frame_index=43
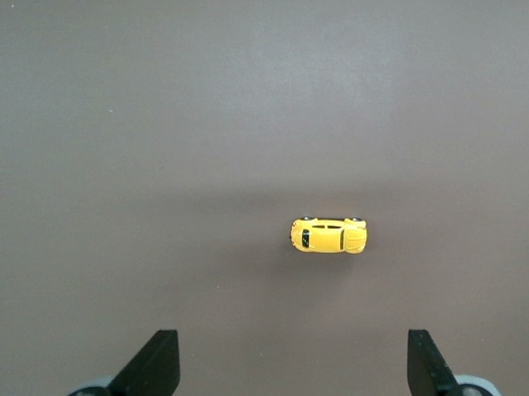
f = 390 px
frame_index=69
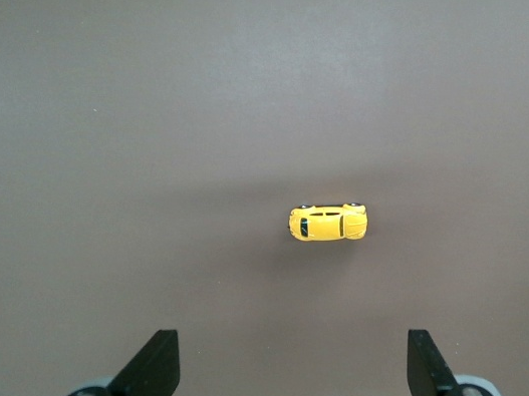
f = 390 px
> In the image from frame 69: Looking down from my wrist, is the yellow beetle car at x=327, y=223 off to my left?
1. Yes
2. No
2. No
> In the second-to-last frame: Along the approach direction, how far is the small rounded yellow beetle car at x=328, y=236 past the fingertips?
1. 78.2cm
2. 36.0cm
2. 36.0cm
